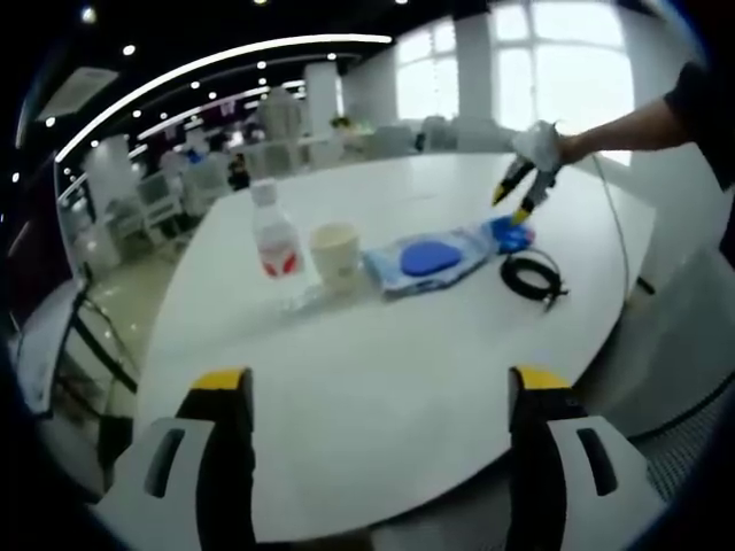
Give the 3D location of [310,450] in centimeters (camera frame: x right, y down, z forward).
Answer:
(-6.0, 16.5, 17.2)

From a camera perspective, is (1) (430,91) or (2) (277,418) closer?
(2) (277,418)

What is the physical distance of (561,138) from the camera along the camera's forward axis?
25.9 centimetres

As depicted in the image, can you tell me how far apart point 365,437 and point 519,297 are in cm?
28.2

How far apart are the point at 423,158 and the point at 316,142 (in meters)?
2.168

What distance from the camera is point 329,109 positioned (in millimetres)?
4571

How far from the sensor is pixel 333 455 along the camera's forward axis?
0.555ft

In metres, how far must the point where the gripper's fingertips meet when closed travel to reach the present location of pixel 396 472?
0.127

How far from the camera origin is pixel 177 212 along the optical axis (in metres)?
2.076

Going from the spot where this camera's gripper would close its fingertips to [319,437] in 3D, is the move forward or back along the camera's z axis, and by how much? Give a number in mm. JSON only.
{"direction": "forward", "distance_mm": 59}

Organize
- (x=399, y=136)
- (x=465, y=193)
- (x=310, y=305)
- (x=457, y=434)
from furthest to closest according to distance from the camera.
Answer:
(x=399, y=136) → (x=465, y=193) → (x=310, y=305) → (x=457, y=434)

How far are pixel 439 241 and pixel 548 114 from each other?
8.555 feet

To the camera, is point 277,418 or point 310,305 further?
point 310,305

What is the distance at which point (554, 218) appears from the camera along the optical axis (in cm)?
53.9

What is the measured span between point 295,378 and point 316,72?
612.6 cm

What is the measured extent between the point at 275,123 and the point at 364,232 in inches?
90.93

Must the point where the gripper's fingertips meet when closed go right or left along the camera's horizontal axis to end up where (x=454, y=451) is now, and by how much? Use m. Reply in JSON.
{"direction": "right", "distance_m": 0.072}

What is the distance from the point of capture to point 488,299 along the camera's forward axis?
1.053 ft

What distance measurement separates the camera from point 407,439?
0.593 ft

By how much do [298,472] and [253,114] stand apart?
3023 mm

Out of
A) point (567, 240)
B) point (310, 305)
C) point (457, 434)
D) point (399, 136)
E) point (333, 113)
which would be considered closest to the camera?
point (457, 434)

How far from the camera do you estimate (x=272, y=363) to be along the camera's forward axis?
0.833 ft

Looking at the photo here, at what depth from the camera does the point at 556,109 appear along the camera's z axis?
1.542 metres

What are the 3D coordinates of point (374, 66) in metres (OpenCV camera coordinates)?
(-0.027, -4.352, 3.839)

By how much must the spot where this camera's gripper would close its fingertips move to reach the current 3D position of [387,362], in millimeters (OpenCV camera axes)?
(15, 50, 129)

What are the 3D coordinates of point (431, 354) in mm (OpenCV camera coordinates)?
(62, 94, 259)

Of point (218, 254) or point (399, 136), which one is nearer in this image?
point (218, 254)
